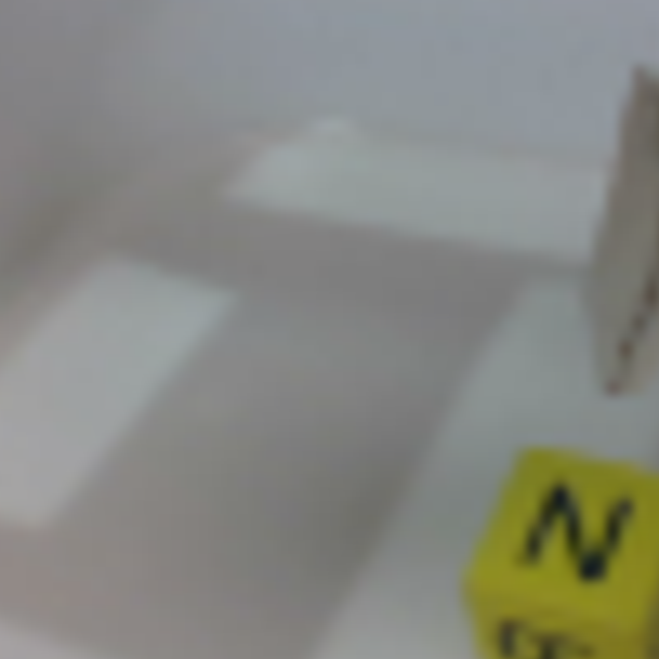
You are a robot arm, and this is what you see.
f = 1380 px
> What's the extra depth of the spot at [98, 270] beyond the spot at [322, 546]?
About 3.6 inches.
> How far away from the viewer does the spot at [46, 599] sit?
I'd say 12.1 inches.
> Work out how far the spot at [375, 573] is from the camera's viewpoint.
It's roughly 11.7 inches from the lens.
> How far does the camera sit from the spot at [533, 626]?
Close to 9.8 inches.
